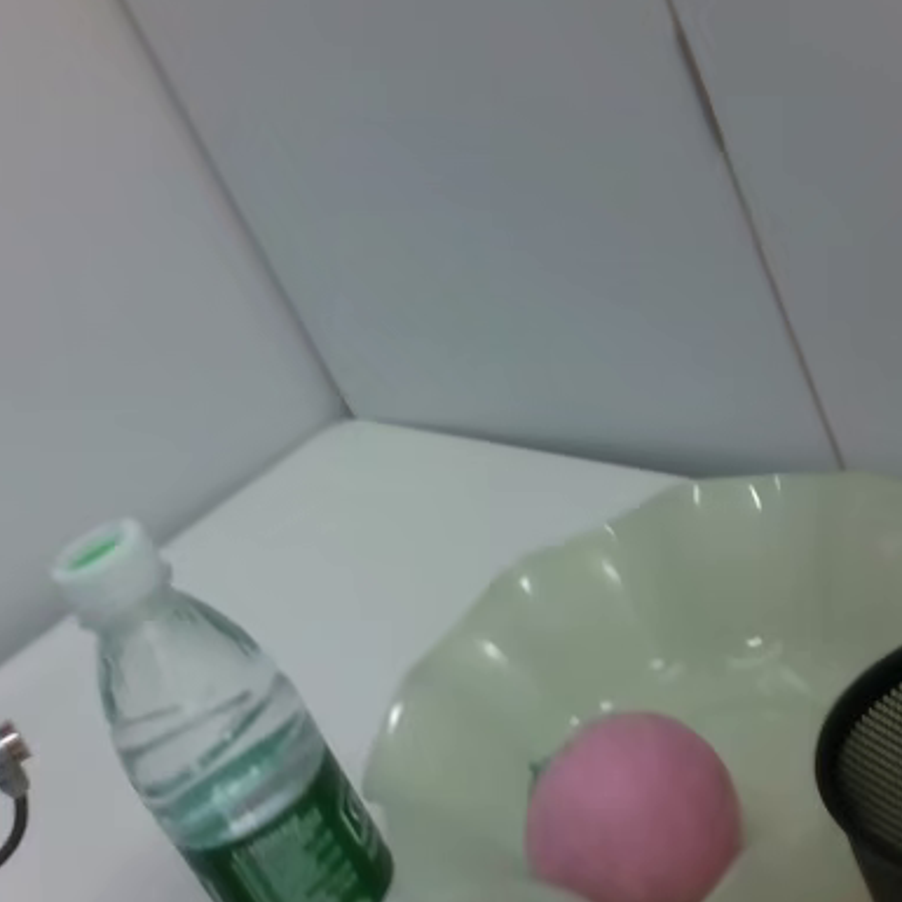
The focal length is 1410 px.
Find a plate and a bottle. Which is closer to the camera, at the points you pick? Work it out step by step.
Plate: at (764, 650), depth ≈ 51.7 cm
Bottle: at (242, 807), depth ≈ 43.9 cm
Depths: 43.9 < 51.7
Closer: bottle
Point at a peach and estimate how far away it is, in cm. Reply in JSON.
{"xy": [636, 816], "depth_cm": 41.4}
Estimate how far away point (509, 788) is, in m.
0.505
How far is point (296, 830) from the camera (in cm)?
44.5
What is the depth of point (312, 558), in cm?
78.7
